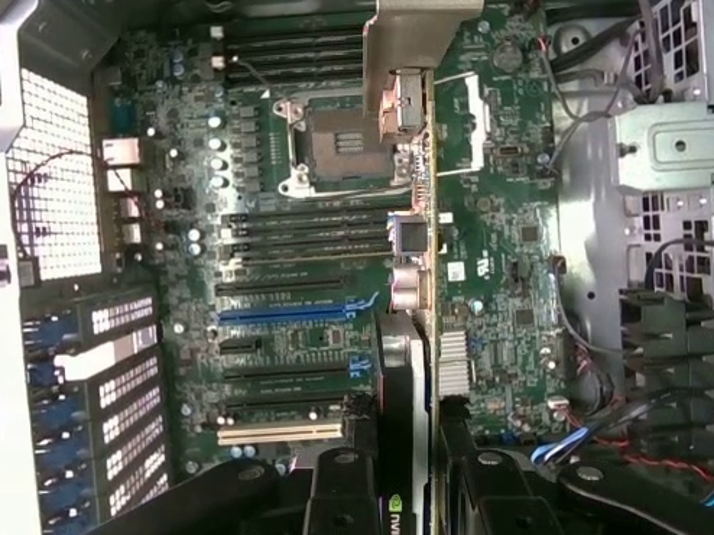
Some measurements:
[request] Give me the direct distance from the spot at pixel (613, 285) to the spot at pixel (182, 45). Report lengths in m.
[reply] about 0.353 meters
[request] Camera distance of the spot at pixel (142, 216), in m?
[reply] about 0.393 meters
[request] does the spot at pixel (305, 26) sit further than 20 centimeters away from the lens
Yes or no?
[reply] yes
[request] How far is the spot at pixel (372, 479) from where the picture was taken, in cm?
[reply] about 10.2 centimeters
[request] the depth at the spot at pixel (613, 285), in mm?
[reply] about 410 millimeters
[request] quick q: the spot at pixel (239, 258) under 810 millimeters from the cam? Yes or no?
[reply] yes
